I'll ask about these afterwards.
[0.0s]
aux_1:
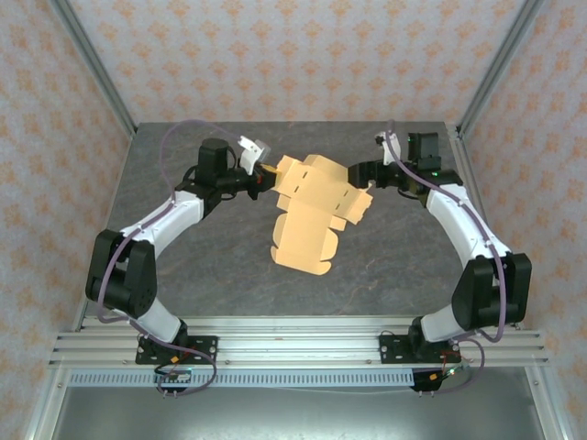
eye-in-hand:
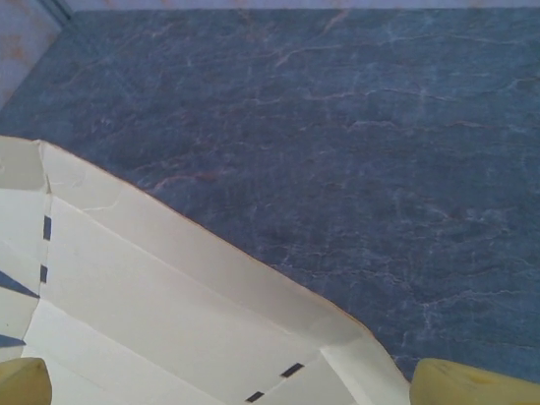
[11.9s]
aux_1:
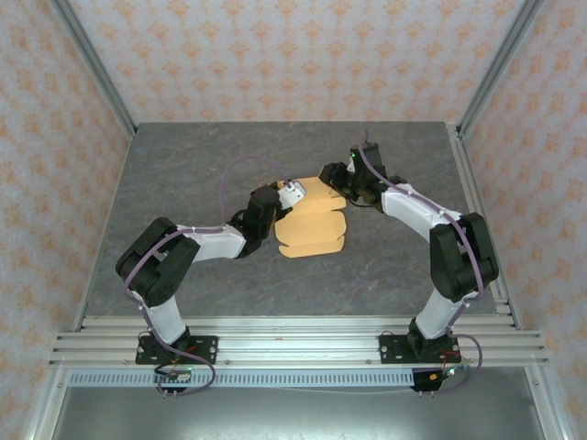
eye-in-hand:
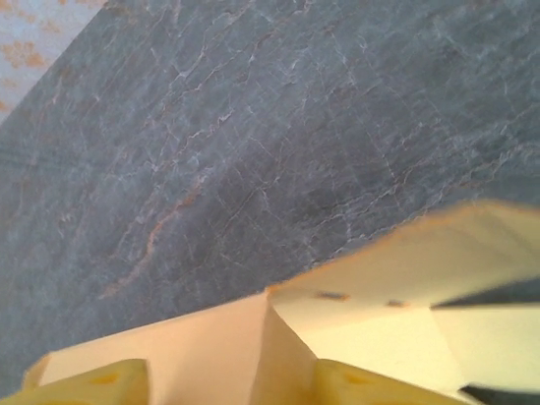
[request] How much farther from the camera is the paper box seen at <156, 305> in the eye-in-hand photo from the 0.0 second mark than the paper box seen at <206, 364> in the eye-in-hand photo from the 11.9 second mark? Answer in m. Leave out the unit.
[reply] 0.090
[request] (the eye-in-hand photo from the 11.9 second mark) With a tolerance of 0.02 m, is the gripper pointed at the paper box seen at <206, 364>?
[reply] yes
